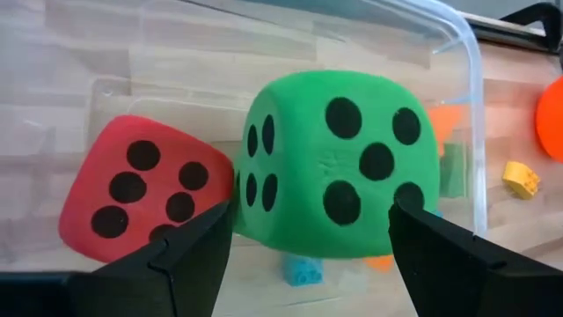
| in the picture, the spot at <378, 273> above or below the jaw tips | Below. |
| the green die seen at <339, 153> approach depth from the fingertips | 1 centimeter. |
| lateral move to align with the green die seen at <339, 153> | Right: 1 centimeter. |
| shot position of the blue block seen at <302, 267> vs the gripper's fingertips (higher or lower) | Lower. |
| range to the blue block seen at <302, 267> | 26 centimeters. |
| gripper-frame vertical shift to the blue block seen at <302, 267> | The gripper should go 12 centimeters down. |
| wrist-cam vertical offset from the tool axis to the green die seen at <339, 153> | Up: 2 centimeters. |
